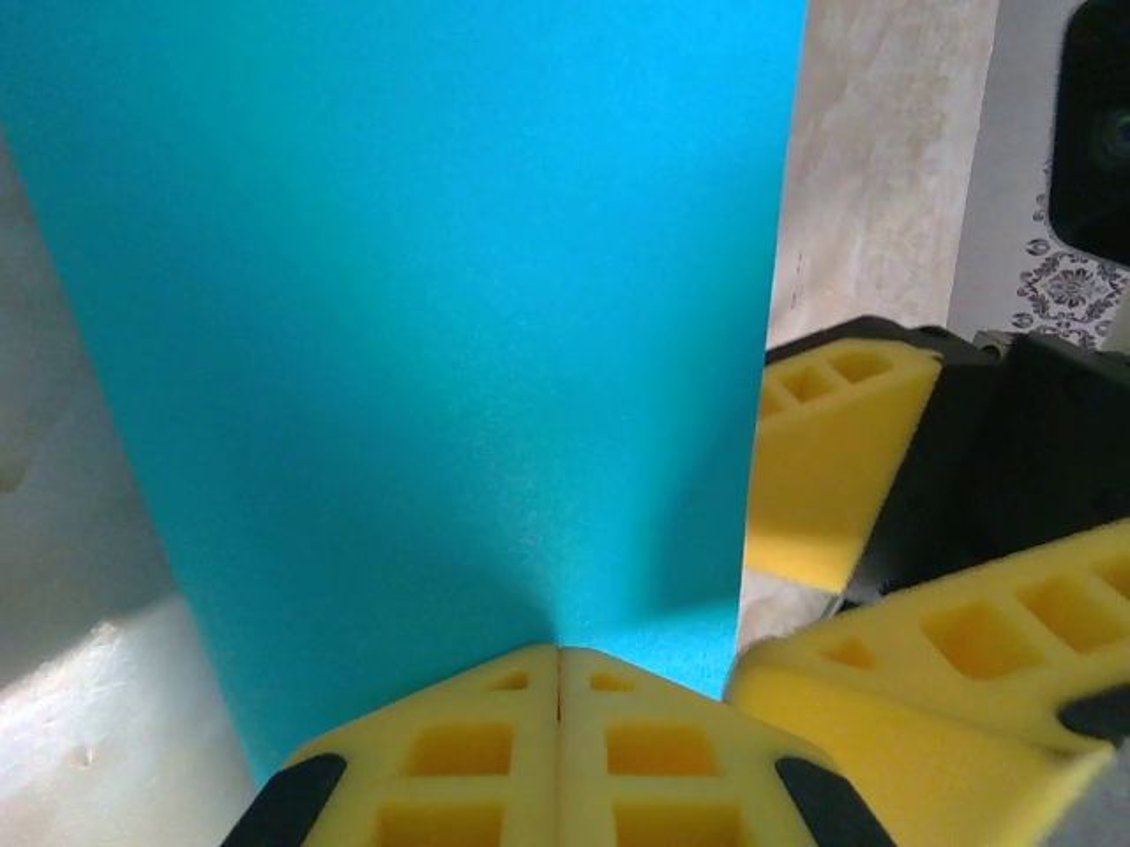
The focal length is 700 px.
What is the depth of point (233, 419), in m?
0.075
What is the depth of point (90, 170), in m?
0.065
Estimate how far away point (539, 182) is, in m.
0.071
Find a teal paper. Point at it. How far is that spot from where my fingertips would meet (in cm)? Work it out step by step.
Where the fingertips would meet: pixel (559, 682), depth ≈ 9.4 cm
Teal paper: pixel (417, 265), depth ≈ 7.1 cm
Ahead = object depth − fingertip depth = 7.1 − 9.4 = -2.3 cm
Right of the fingertips ≈ -1.5 cm
Down from the fingertips ≈ -5.1 cm
Total distance = √(ahead² + right² + down²) = √((-2.3)² + (-1.5)² + (-5.1)²) = 5.8 cm
